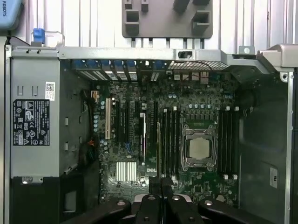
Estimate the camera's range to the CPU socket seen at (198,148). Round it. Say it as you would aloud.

forty centimetres

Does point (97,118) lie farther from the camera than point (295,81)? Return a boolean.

true

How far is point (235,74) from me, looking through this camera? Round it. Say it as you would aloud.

thirty-five centimetres

